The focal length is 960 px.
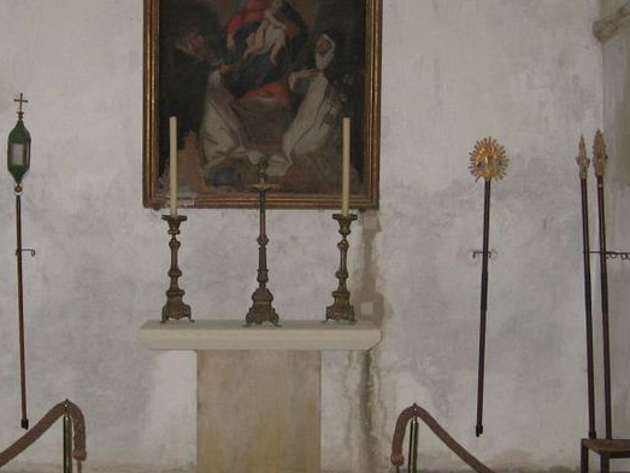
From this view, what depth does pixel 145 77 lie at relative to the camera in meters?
6.18

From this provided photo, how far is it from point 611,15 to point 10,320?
4.32 metres

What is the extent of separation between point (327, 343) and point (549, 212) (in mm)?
1879

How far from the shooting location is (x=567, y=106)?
6.42 meters

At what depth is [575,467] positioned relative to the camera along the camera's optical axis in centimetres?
643

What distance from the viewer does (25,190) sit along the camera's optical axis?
620cm

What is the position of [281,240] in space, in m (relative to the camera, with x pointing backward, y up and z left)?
(-6.31, -0.03, 0.22)

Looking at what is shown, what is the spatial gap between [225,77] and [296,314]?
1621mm

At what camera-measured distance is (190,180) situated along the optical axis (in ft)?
20.5

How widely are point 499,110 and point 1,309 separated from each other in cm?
353

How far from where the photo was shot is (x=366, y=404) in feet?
20.7

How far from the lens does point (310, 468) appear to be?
5643 mm

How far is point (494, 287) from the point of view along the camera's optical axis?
6.39 m

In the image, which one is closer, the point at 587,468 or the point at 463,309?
the point at 587,468

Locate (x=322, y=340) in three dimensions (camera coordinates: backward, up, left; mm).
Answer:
(-5492, -595, -38)

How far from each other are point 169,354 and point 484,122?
2569mm

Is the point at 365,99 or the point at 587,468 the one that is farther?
the point at 365,99

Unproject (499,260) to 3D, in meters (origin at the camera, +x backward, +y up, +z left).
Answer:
(-6.39, -0.15, -1.20)

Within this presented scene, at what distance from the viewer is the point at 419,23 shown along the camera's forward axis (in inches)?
251

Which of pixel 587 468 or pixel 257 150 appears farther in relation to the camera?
pixel 257 150

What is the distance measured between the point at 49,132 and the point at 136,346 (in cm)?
153
